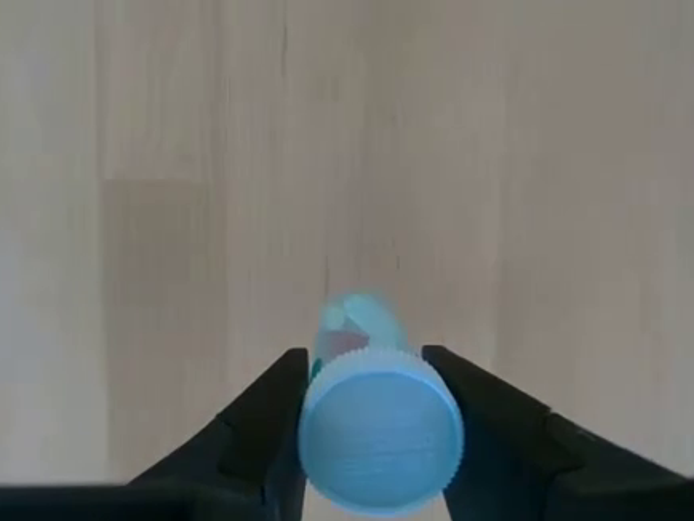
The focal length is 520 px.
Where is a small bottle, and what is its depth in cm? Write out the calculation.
Location: (379, 432)
Opposite edges: (306, 393), (463, 424)
Apparent size = √((463 − 306)² + (424 − 393)²) = 160 px
Actual size ≈ 2.4 cm
Depth = focal length × actual size ÷ apparent size = 520 × 2.4 ÷ 160 = 7.8 cm
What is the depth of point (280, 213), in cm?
18.5
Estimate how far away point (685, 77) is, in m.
0.16
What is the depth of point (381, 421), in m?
0.08
